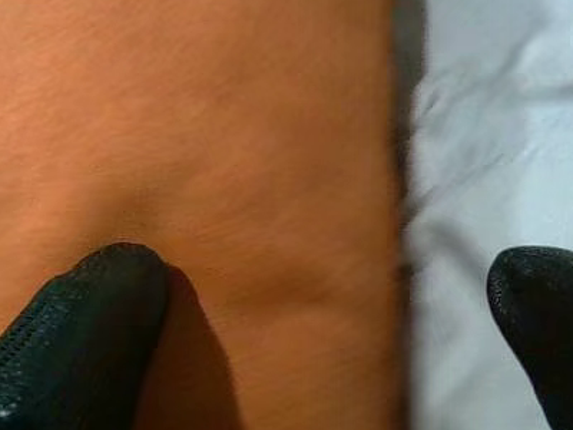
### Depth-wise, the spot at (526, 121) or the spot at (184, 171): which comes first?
The spot at (184, 171)

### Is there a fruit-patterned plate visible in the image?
No, there is not.

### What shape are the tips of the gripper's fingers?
The tips of the fingers are rounded.

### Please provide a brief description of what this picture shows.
The picture shows two black gripper fingers in front of a plain orange-brown surface on the left and a wrinkled white material on the right.

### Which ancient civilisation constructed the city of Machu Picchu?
Machu Picchu was constructed by the Inca civilisation.

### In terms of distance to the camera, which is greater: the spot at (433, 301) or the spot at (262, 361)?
The spot at (433, 301)

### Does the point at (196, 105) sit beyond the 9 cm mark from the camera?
Yep

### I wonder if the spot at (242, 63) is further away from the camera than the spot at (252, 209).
Yep

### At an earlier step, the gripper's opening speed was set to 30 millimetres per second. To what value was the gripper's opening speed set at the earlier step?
The gripper's opening speed was set to 30 millimetres per second.

